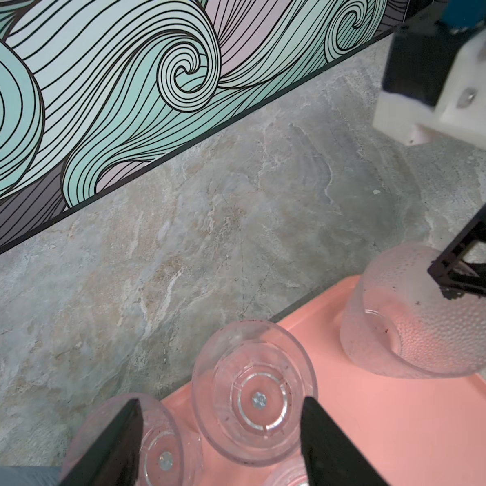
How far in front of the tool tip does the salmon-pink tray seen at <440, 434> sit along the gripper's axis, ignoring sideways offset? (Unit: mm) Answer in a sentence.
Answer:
The along-axis distance from the fingertips to the salmon-pink tray seen at <440, 434> works out to 71 millimeters.
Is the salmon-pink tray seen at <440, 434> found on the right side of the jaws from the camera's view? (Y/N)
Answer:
Y
